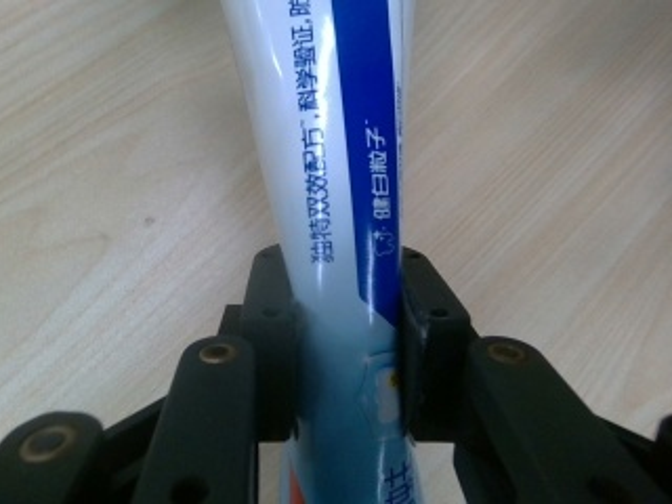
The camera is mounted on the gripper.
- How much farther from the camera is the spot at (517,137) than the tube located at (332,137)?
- 11.0 cm
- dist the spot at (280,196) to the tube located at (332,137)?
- 1.4 cm
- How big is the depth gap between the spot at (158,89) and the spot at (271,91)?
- 7.7 cm
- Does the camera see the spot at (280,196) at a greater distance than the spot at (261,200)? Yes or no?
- no
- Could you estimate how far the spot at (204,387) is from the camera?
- 6.2 cm
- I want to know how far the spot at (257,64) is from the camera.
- 7.9 cm
